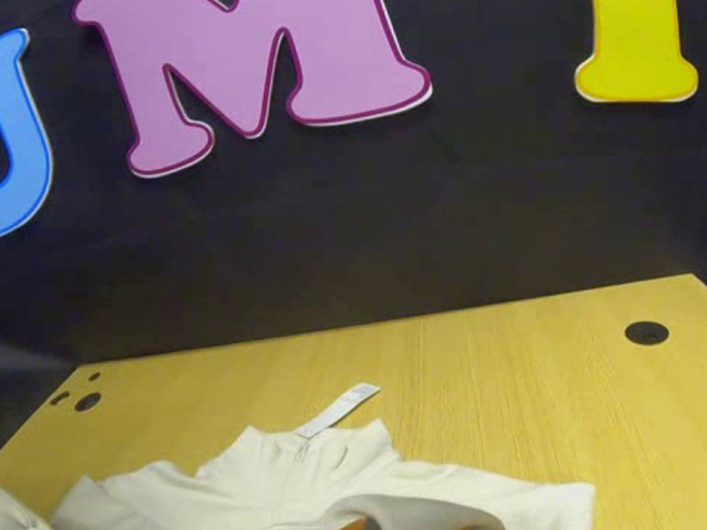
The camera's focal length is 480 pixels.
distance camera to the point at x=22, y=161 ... 451 millimeters.
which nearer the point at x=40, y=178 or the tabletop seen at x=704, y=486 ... The tabletop seen at x=704, y=486.
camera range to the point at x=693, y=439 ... 308 millimeters.
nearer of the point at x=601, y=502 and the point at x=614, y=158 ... The point at x=601, y=502.
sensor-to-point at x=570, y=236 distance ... 527 millimeters.
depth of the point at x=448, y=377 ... 517 millimeters.
